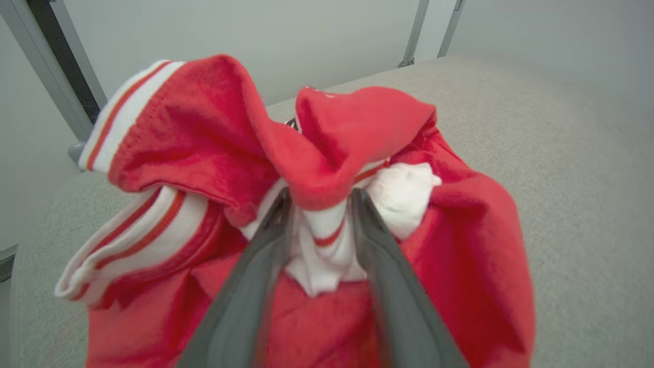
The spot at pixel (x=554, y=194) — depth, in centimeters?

25.2 centimeters.

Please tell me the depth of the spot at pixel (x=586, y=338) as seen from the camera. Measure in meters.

0.158 meters.

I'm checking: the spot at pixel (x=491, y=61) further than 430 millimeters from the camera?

Yes.

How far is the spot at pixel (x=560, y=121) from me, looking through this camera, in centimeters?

37.3 centimeters.

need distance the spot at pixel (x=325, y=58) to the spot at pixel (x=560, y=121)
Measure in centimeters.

57.1 centimeters.

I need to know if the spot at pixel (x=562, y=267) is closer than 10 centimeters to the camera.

No.

